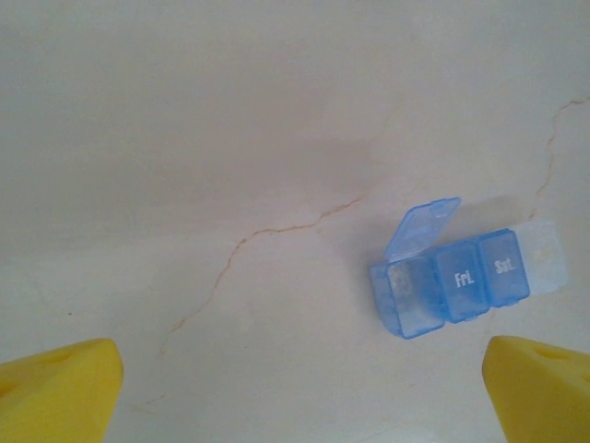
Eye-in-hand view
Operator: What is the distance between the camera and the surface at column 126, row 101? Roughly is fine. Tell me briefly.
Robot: Its depth is about 17 centimeters.
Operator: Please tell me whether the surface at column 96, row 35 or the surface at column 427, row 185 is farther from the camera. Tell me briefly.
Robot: The more distant is the surface at column 427, row 185.
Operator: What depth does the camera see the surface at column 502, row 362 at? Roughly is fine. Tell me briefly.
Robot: Its depth is about 9 centimeters.
